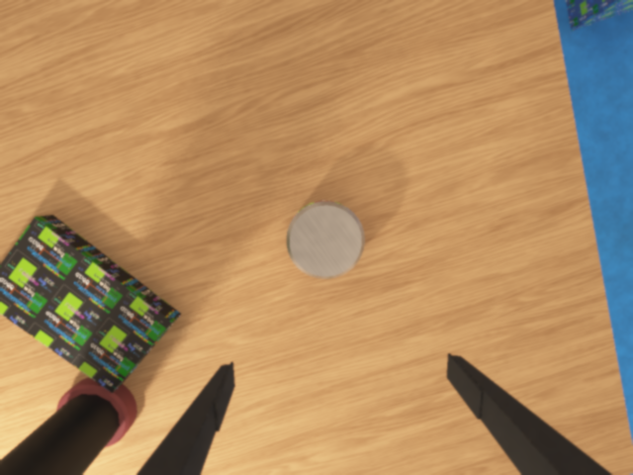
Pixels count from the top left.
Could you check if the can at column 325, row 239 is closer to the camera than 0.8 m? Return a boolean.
True
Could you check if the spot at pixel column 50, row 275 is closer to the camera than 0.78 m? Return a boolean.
True
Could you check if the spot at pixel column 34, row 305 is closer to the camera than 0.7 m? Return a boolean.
True
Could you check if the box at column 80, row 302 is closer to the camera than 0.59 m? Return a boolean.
True
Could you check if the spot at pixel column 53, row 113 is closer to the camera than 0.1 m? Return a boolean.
False
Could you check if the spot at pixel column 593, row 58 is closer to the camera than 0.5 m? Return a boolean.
False
